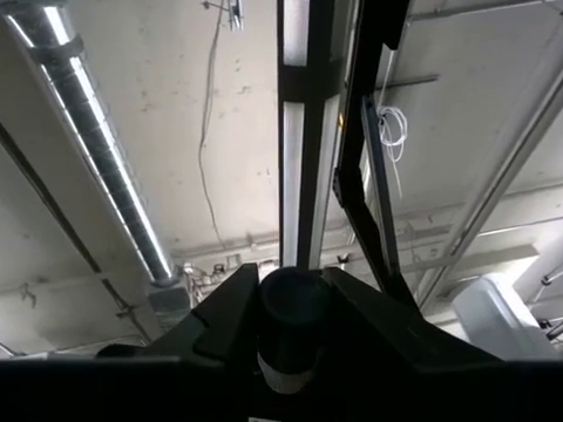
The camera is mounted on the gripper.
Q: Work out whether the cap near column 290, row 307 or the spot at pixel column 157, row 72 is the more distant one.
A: the spot at pixel column 157, row 72
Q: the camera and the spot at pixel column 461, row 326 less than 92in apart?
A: nope
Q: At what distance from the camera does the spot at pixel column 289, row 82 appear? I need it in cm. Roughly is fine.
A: around 106cm
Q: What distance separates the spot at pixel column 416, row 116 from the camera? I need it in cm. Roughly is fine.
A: around 201cm
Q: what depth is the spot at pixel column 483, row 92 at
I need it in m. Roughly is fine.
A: around 1.97m
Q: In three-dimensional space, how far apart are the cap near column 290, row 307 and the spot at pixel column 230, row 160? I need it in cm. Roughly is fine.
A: around 190cm
